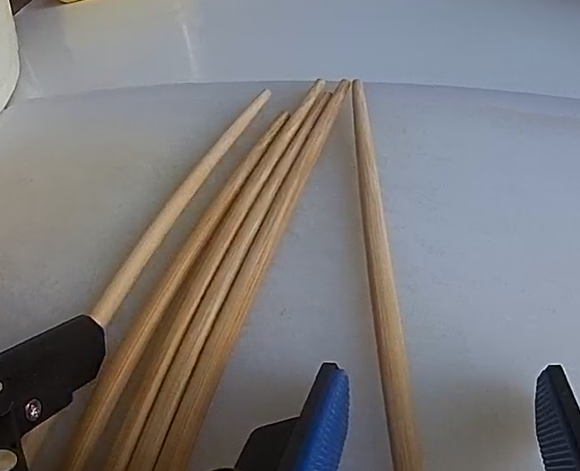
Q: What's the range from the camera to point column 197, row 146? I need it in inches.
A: Looking through the camera, point column 197, row 146 is about 8.4 in away.
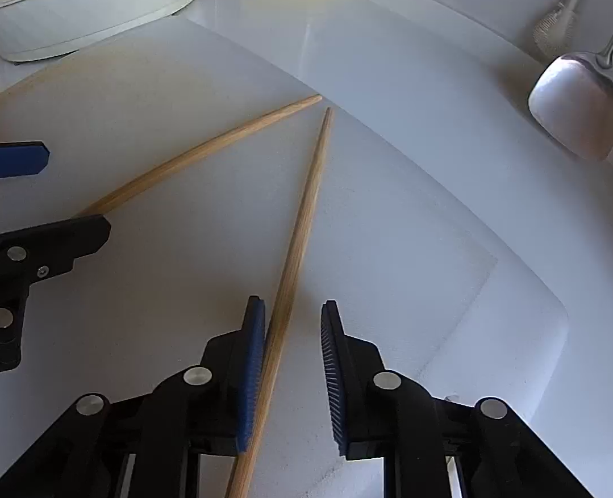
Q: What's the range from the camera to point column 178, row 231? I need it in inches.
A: Looking through the camera, point column 178, row 231 is about 5.6 in away.
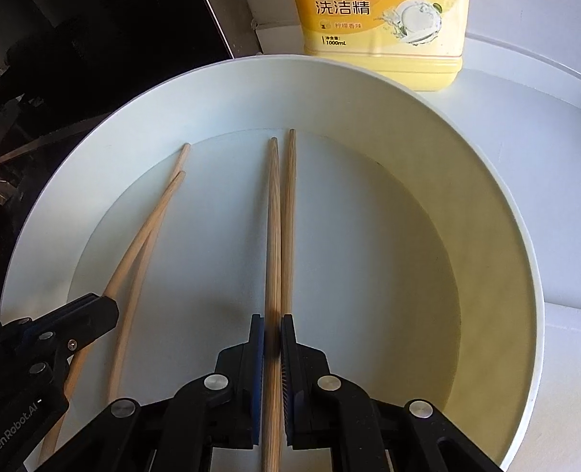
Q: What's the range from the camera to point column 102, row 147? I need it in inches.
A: Looking through the camera, point column 102, row 147 is about 6.8 in away.
